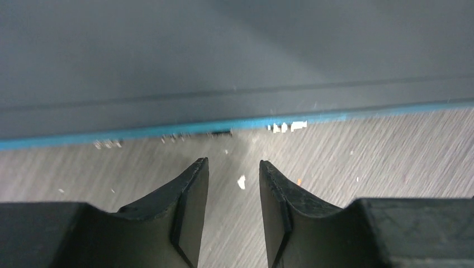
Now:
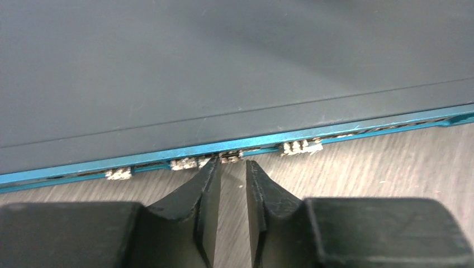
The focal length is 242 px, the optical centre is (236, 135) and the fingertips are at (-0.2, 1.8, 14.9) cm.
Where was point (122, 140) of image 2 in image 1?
[108, 114]
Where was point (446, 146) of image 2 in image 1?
[413, 124]
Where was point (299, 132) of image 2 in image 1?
[290, 117]
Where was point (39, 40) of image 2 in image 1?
out of view
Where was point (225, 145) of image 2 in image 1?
[217, 126]
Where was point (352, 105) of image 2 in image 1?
[346, 94]
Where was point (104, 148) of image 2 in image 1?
[89, 121]
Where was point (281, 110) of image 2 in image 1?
[275, 95]
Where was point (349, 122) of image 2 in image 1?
[339, 111]
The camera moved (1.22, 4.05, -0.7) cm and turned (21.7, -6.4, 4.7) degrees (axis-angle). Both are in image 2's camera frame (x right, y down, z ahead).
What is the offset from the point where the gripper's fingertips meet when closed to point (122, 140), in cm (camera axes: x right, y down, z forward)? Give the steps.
Match in image 1: (108, 114)
Lens distortion: small
Corrected for the turn = (108, 114) rotated by (-21.7, 6.4, -4.7) degrees = (138, 216)
Parallax in y = 216 - 140 = 76 px
Pixels from centre = 216 - 135 = 81 px
Depth = (focal length * move down - pixels from centre * move ahead) / parallax = (242 * 4.05 - 81 * (-0.7)) / 76 = (980.1 - (-56.7)) / 76 = 1036.8 / 76 = 13.6 cm
Right of the camera = (x - centre x) * depth / focal length = (122 - 236) * 13.6 / 242 = -6.4 cm
Down from the camera = (y - centre y) * depth / focal length = (140 - 135) * 13.6 / 242 = 0.3 cm
From the fingertips = (right, down, depth) - fingertips = (-6.4, 0.3, 13.6) - (-0.2, 1.8, 14.9) = (-6.2, -1.5, -1.3) cm
Is that point where the fingertips would close? no
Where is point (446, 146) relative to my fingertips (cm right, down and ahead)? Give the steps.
Match in image 1: (413, 124)
Lens distortion: small
Corrected for the turn = (413, 124) rotated by (-21.7, 6.4, -4.7) degrees = (471, 204)
Parallax in y = 204 - 146 = 58 px
Pixels from centre = 204 - 135 = 69 px
Depth = (focal length * move down - pixels from centre * move ahead) / parallax = (242 * 4.05 - 69 * (-0.7)) / 58 = (980.1 - (-48.3)) / 58 = 1028.4 / 58 = 17.7 cm
Right of the camera ~ 15.5 cm
Down from the camera ~ 0.8 cm
From the fingertips = (right, down, depth) - fingertips = (15.5, 0.8, 17.7) - (-0.2, 1.8, 14.9) = (15.7, -1.0, 2.8) cm
Is that point where the fingertips would close? no
